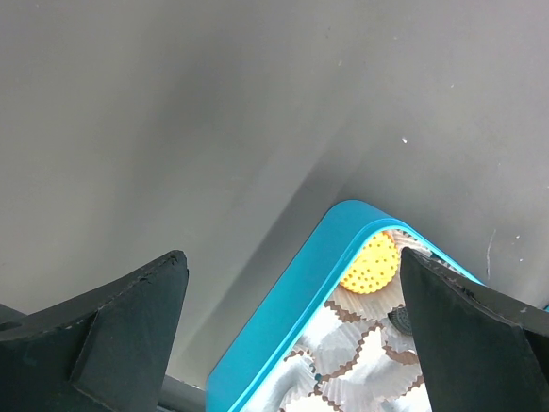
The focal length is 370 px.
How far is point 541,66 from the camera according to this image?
25.4 cm

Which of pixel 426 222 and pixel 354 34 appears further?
pixel 426 222

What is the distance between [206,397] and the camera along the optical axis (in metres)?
0.249

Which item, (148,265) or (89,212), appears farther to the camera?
(89,212)

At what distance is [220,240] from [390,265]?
11.7 centimetres

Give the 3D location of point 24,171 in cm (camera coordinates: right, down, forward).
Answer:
(-14.1, -2.0, 21.1)

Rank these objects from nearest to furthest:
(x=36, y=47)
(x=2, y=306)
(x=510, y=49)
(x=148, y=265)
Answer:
(x=148, y=265) < (x=36, y=47) < (x=2, y=306) < (x=510, y=49)

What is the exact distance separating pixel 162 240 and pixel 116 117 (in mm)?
78

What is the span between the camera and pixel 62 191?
21.7 centimetres

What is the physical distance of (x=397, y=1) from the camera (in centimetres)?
22.7

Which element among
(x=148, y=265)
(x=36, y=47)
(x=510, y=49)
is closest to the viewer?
(x=148, y=265)

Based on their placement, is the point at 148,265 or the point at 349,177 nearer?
the point at 148,265

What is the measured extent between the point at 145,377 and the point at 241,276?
140mm

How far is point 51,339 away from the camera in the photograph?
0.225 feet

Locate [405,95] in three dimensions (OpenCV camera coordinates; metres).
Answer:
(0.087, -0.073, 0.241)

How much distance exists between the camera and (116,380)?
9.2 centimetres

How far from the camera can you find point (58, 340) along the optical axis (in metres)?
0.070

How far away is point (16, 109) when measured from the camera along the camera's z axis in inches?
8.04

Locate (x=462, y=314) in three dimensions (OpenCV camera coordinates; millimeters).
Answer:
(48, 27, 90)

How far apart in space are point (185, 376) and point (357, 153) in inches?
7.68

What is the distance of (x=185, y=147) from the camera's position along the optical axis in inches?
8.82

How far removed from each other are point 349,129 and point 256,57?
0.242 feet

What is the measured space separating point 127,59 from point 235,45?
0.061 metres
